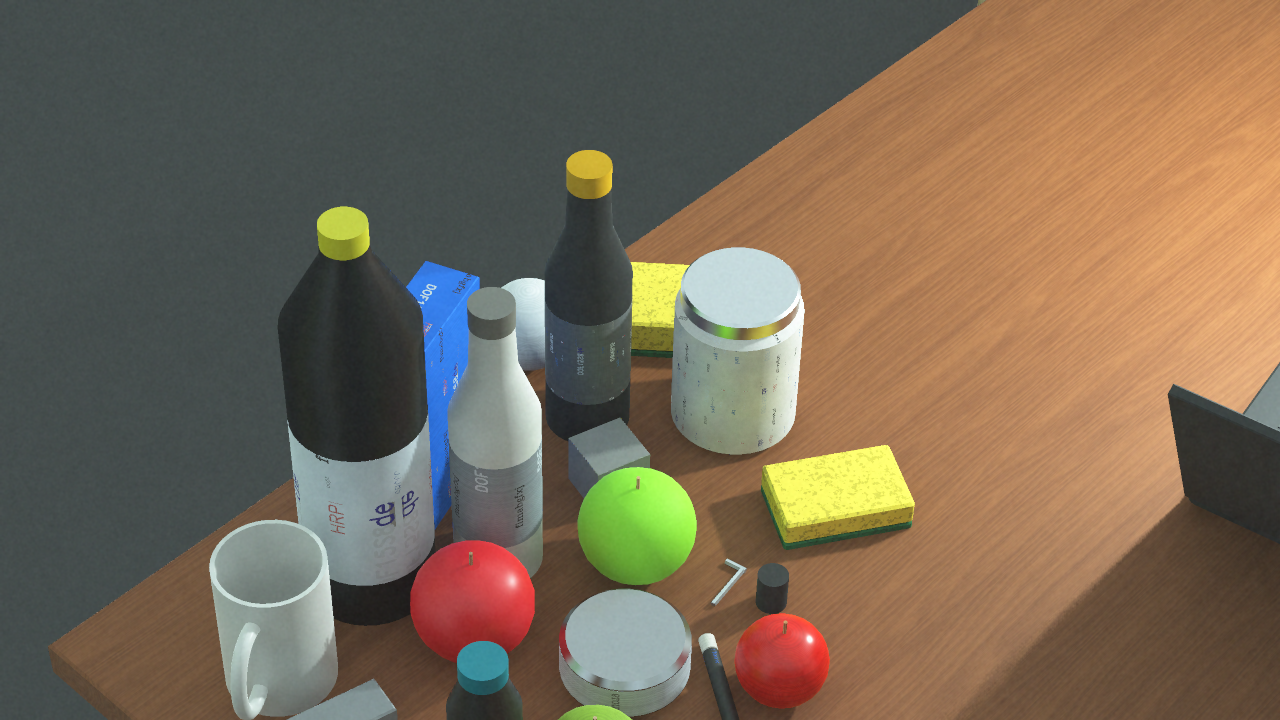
Q: Along the viewing direction, how far away is the spot at (x=682, y=322)? Answer in metres.
A: about 1.74 m
Q: Work out how far the sponge at (x=837, y=497) is from the camera's viewpoint. Answer in metres.
A: about 1.74 m
Q: Using depth, how far is the hex key at (x=730, y=582) from the bottle at (x=496, y=437)? Answer in metres.
A: about 0.21 m
Q: depth check: the spot at (x=623, y=233) vs the cap at (x=772, y=588), which is farther
A: the spot at (x=623, y=233)
Q: depth from camera for the bottle at (x=496, y=437)
Answer in metres.
A: about 1.61 m
Q: Could you check which is nearer to the camera, the spot at (x=82, y=104) or the spot at (x=596, y=482)?
A: the spot at (x=596, y=482)
Q: The spot at (x=260, y=379) or the hex key at (x=730, y=582): which one is farther away from the camera?
A: the spot at (x=260, y=379)
